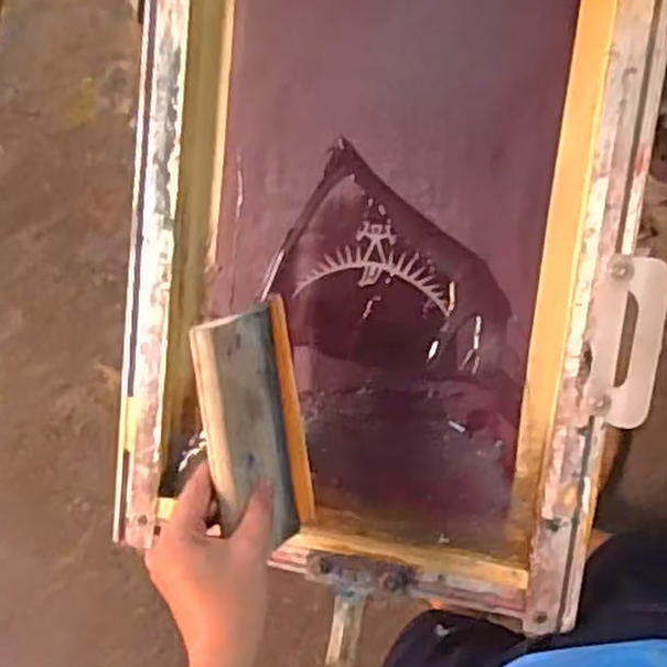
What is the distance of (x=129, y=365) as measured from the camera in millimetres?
710

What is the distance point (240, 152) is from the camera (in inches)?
26.84

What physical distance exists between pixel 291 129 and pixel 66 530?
1.054 metres

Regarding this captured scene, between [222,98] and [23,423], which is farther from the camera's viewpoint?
[23,423]

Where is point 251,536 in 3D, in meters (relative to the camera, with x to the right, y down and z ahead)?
(-0.053, 0.139, 0.555)

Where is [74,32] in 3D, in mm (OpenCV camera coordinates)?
(-414, -486, 1402)

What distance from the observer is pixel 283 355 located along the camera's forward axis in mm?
647

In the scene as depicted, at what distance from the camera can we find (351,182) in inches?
25.88

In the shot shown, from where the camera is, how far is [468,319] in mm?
639

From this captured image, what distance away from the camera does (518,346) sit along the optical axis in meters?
0.625

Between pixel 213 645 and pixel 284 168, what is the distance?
0.369m

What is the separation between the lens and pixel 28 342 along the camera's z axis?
1494 mm

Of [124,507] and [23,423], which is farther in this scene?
[23,423]

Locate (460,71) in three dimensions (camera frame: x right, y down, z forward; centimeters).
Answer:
(9.9, -19.9, 62.9)

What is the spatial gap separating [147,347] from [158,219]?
0.106 meters

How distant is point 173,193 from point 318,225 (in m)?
0.118

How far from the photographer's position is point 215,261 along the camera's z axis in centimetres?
69.6

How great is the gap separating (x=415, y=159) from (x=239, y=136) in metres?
0.146

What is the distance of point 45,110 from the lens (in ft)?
4.646

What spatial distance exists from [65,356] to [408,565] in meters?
0.977
